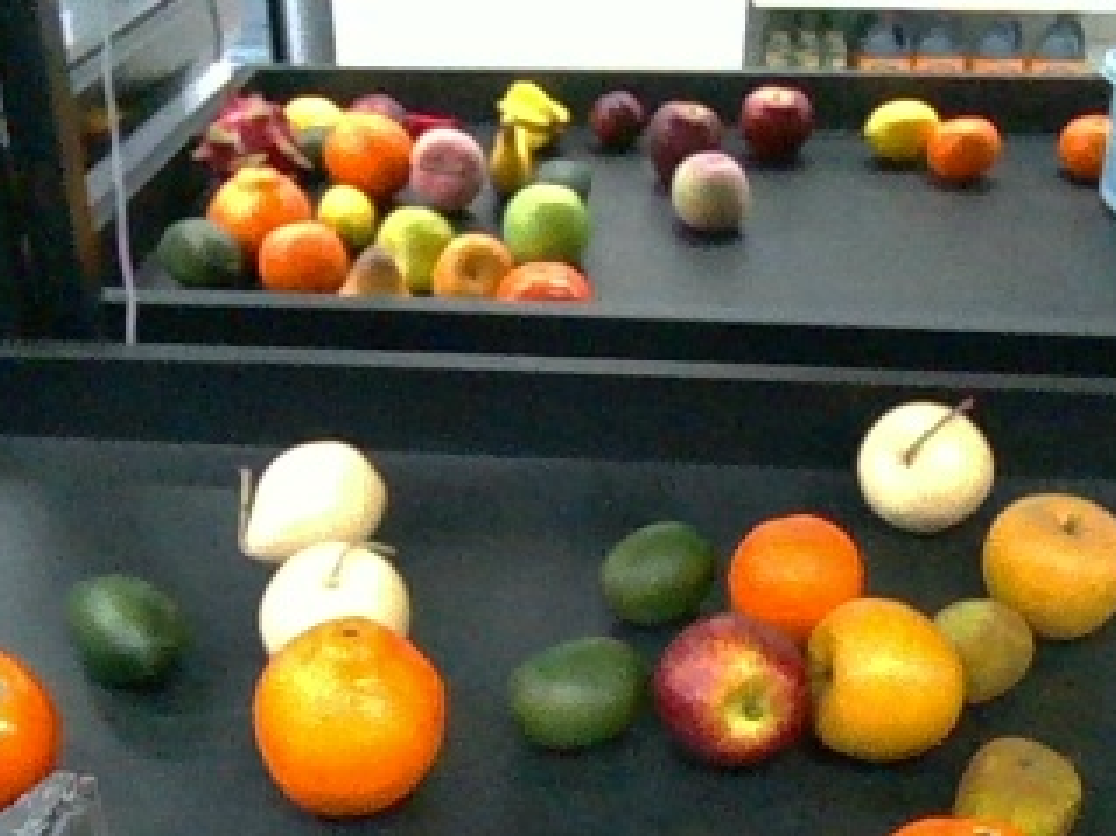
Prompt: Scanning the photo bottom row first and moving up, which gets encountered later, the lemon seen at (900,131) or the apple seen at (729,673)?
A) the lemon B) the apple
Response: A)

Prompt: Setting something down next to the apple but not between the lemon and the apple, which side of the apple should it go, right or left?
A) left B) right
Response: A)

Prompt: Would the lens need a longer focus distance for the lemon than for the apple?
A) yes B) no
Response: A)

Prompt: Moving the apple and the lemon only sideways so that one eclipses the other as seen from the camera, which does the eclipsing, the lemon or the apple?
A) the lemon B) the apple
Response: B)

Prompt: Treated as a south-up map, would the lemon lie to the south of the apple?
A) no B) yes
Response: B)

Prompt: Working rightmost-first in the camera view, which should be grasped before the other, the lemon or the apple?
A) the apple B) the lemon
Response: B)

